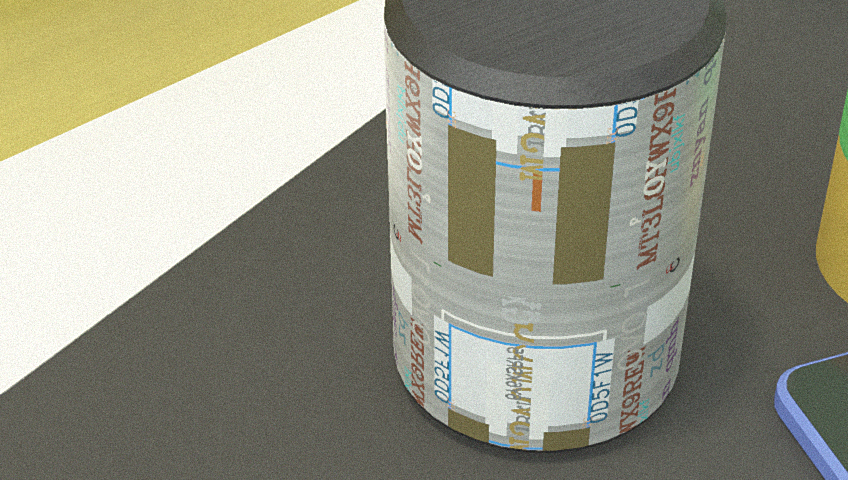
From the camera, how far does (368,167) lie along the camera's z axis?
457 millimetres

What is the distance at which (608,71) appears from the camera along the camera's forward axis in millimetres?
298

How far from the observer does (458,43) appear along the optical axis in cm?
30.7

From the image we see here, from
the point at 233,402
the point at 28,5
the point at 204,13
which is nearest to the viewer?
the point at 233,402

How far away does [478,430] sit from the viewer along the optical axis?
362 mm

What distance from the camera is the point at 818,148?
0.462m

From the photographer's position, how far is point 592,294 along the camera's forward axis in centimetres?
33.0

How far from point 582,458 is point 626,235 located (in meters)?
0.070

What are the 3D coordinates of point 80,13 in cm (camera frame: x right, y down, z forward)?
(-10.4, -6.9, 45.3)

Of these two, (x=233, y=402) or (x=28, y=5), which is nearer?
(x=233, y=402)

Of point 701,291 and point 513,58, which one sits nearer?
point 513,58

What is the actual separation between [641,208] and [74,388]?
158mm

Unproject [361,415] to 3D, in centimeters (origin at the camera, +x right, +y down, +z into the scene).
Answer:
(-1.6, 4.4, 37.8)

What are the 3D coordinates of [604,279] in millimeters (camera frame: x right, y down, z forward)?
(40, 9, 328)

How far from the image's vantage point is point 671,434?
1.219 ft

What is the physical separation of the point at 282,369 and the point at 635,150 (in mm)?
127

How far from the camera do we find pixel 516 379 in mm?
347

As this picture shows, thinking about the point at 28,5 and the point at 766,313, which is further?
the point at 28,5

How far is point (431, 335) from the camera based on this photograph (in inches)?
13.90

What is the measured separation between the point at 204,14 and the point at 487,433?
19.4 cm

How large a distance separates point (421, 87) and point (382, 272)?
117 millimetres

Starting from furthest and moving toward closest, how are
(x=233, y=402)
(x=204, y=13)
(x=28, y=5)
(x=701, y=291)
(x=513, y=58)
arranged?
(x=204, y=13) → (x=28, y=5) → (x=701, y=291) → (x=233, y=402) → (x=513, y=58)

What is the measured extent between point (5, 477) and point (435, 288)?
4.57 inches
